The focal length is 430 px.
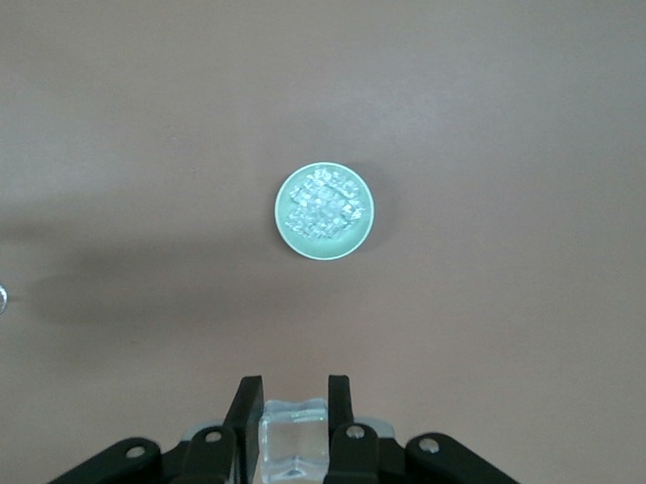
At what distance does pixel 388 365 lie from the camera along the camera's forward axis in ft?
2.247

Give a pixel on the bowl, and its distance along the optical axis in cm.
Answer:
(281, 211), 60.4 cm

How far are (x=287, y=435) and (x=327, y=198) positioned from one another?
47.3 centimetres

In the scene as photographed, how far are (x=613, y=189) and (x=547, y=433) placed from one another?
40.5 centimetres

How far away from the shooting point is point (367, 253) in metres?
0.651

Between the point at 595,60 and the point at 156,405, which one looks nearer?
the point at 595,60

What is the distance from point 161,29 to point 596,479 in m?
0.986

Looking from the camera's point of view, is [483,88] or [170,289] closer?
[483,88]

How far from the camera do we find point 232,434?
118 mm

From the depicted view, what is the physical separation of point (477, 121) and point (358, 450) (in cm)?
59.2

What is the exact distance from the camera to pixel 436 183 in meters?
0.630

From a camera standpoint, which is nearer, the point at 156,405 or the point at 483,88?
the point at 483,88

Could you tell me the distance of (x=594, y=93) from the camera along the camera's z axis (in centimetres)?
60.3

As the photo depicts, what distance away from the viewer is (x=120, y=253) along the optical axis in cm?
66.0

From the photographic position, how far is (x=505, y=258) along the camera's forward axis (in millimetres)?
649

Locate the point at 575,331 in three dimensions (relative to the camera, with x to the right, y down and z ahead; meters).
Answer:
(0.395, 0.140, 0.668)

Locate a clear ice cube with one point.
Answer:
(294,440)

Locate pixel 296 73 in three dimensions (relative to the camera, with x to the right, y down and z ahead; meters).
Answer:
(-0.038, -0.238, 0.606)

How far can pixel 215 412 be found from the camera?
0.707 m
